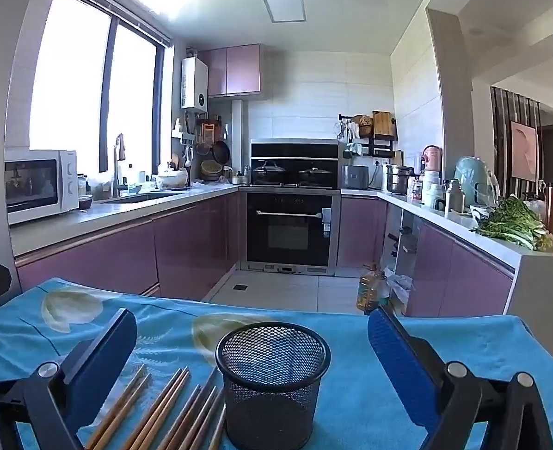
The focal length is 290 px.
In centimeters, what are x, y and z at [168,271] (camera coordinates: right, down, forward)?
(-53.8, 23.4, 134.5)

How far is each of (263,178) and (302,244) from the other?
691 mm

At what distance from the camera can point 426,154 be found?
164.6 cm

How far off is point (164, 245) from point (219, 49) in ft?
7.572

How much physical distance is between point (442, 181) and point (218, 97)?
2217 mm

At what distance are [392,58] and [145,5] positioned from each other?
2415 mm

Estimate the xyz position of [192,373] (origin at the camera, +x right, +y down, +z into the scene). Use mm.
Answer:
(-94, 172, 286)

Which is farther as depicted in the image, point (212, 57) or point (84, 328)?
point (212, 57)

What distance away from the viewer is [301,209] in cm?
244.3

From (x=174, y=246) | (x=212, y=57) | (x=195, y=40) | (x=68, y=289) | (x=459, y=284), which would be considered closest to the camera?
(x=68, y=289)

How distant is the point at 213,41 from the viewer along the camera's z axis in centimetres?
237.3

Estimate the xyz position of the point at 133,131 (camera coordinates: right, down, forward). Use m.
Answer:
(-1.129, -0.763, 1.982)

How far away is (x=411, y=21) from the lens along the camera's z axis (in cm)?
170.5

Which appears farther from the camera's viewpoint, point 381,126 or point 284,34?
point 381,126

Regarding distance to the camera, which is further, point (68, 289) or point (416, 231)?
point (416, 231)

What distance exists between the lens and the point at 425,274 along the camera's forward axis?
3.918 feet

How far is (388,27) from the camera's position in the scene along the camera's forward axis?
1.913m

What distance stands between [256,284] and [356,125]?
5.988 feet

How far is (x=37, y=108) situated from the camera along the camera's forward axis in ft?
3.251

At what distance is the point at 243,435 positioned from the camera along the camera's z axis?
0.608 ft

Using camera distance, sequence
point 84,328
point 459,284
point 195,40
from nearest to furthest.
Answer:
1. point 84,328
2. point 459,284
3. point 195,40

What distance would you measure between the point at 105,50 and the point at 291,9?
4.743 ft

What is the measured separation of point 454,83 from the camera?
4.759ft
